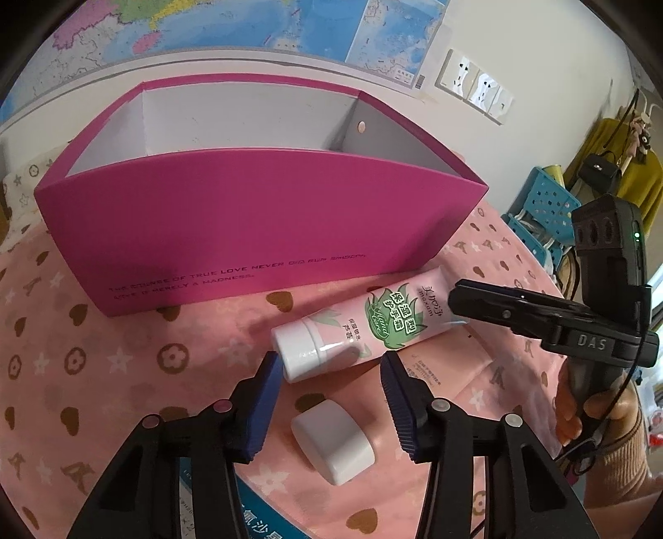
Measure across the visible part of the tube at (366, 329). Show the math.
Actual size ≈ 3.7 cm
Edge pixels: (355, 298), (377, 357)
Size in pixels = sqrt((377 - 355)^2 + (357 - 298)^2) = 63 px
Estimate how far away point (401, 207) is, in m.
0.15
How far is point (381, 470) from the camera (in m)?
0.12
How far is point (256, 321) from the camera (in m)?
0.16
